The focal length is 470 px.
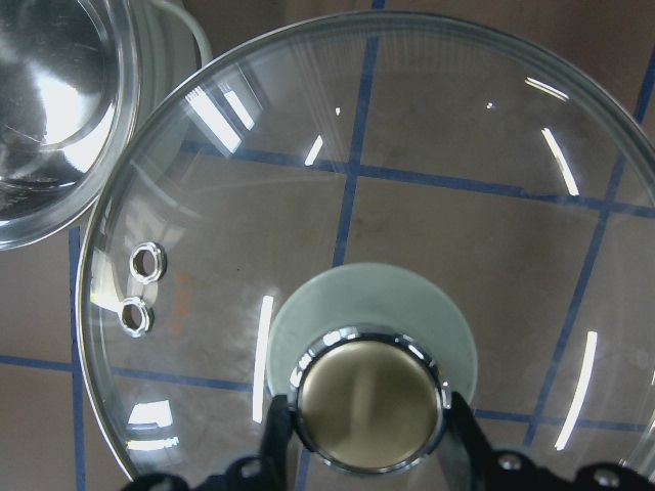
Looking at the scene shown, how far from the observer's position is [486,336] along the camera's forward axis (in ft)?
1.538

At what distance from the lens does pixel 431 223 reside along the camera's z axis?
433mm

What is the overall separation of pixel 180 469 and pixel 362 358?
0.129 m

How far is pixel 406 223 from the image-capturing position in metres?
0.433

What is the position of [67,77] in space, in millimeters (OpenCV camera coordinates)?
(-200, -124, 353)

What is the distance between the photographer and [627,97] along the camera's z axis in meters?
0.401

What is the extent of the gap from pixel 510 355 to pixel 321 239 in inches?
9.37

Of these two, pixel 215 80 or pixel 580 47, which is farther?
pixel 580 47

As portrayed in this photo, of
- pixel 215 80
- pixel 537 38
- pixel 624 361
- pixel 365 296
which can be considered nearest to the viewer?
pixel 365 296

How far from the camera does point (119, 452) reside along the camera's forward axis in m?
0.197

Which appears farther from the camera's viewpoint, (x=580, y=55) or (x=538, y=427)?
(x=538, y=427)

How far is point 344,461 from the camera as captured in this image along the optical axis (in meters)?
0.133

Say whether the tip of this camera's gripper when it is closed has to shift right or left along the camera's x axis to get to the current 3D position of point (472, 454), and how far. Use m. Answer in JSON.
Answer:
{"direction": "right", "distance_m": 0.024}

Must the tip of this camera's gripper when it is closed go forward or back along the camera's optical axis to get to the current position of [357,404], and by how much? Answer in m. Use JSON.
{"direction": "back", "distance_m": 0.027}

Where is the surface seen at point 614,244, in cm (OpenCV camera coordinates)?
(26.1, 0.2, 43.8)

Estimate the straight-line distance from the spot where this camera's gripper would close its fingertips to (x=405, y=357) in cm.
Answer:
4.0

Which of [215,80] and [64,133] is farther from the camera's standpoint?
[64,133]

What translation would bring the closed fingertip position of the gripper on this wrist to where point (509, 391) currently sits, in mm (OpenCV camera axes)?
(170, 94, 328)

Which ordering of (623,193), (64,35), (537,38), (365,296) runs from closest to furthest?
(365,296) → (64,35) → (537,38) → (623,193)

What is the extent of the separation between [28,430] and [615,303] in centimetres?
61.6

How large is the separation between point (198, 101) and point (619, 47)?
366 millimetres

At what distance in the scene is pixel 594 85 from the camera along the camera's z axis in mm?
172

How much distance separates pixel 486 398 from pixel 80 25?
493 mm

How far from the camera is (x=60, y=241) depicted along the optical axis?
1.431ft

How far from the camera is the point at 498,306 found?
45.9 cm

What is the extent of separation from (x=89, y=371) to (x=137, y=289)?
0.127 ft

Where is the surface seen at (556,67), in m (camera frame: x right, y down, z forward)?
(0.082, -0.065, 0.174)
